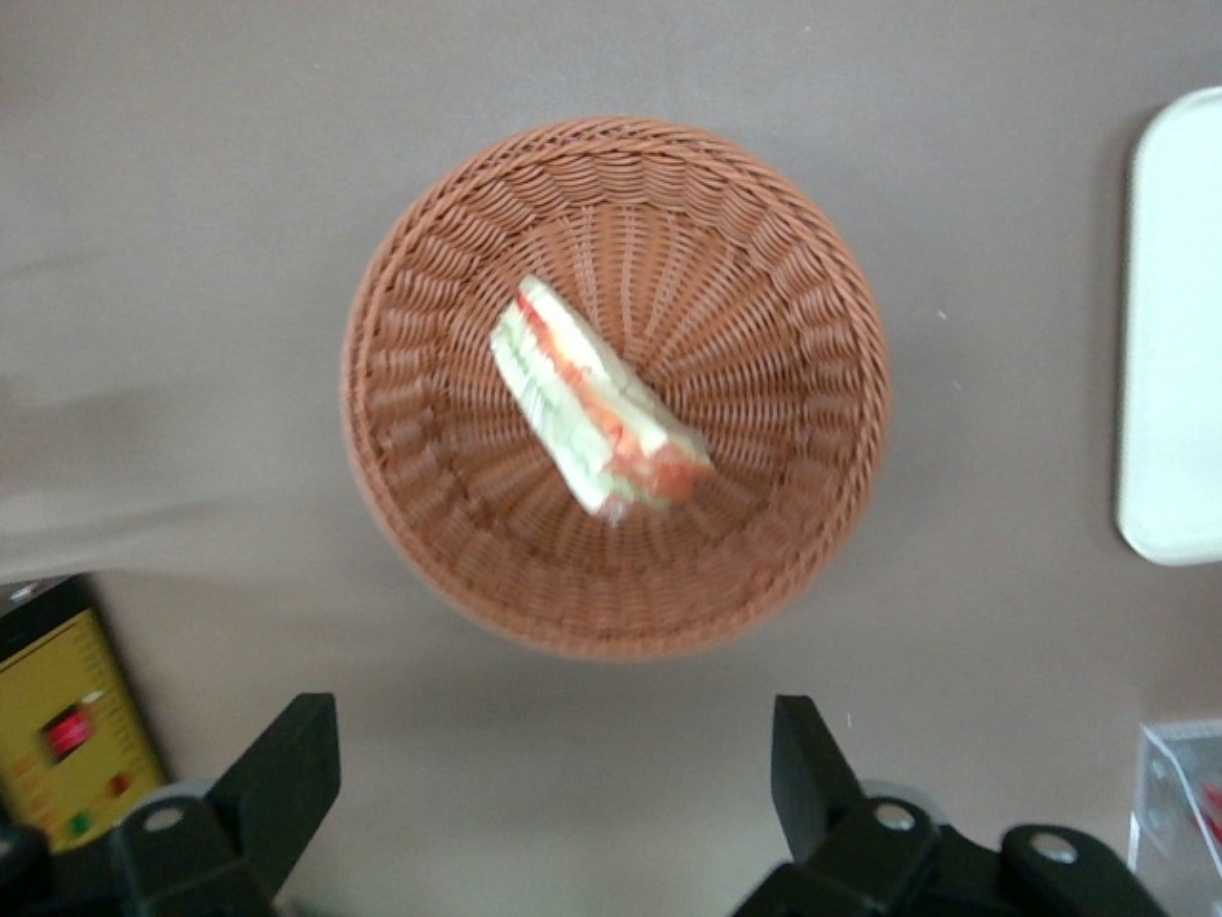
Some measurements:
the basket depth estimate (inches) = 16.4
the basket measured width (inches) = 11.3
